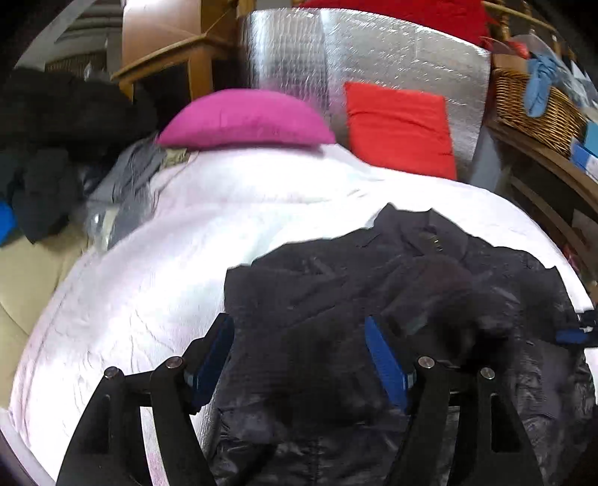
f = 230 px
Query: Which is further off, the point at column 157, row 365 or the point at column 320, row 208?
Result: The point at column 320, row 208
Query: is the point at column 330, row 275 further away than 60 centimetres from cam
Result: No
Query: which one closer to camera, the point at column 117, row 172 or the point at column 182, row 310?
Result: The point at column 182, row 310
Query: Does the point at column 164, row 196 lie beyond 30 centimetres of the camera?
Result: Yes
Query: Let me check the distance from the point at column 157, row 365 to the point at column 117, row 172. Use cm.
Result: Around 40.8 centimetres
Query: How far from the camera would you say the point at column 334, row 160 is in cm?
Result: Around 48.0 centimetres
